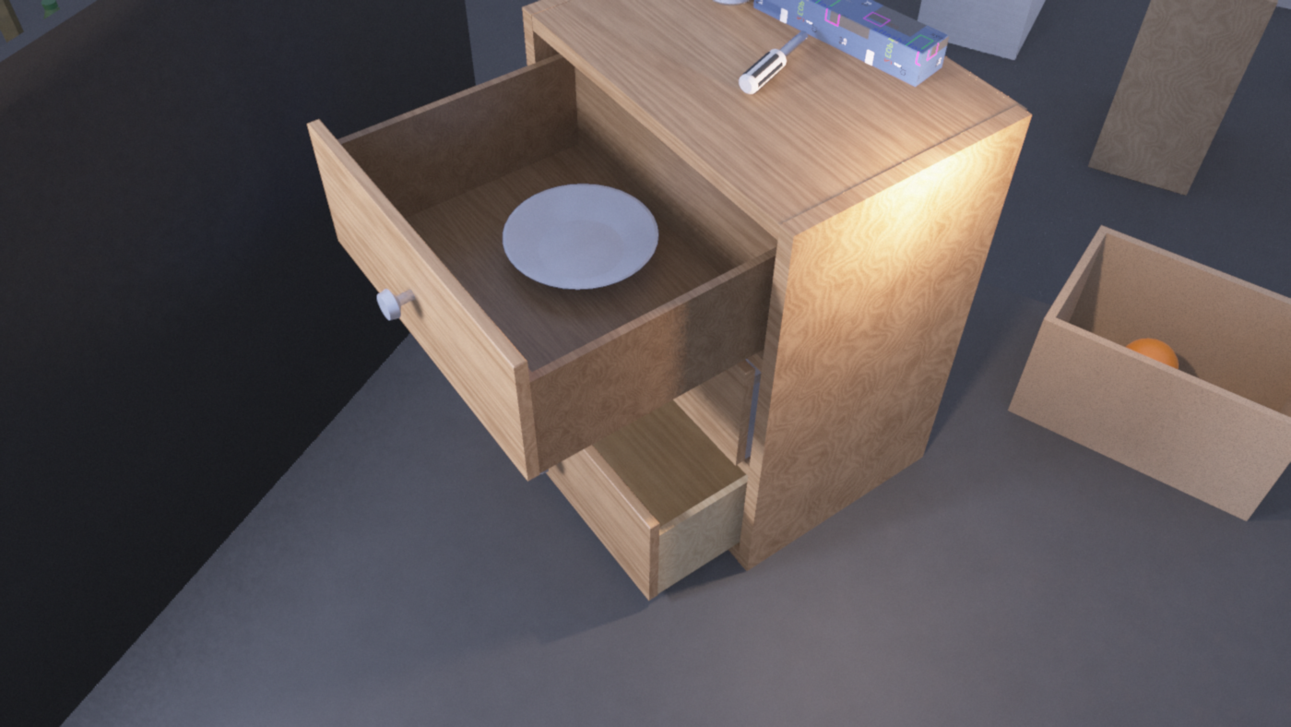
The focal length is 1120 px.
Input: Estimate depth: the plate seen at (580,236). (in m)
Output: Approximately 1.132 m.
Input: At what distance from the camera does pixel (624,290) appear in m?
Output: Around 1.087 m.
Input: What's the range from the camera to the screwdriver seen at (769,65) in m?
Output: About 1.025 m.
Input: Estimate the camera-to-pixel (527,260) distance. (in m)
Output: Around 1.096 m.
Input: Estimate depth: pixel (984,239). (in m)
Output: Maybe 1.109 m.
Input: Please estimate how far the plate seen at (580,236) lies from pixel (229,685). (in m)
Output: Best guess: 0.605 m.
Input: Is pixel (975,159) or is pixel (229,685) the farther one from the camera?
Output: Pixel (229,685) sits farther back.
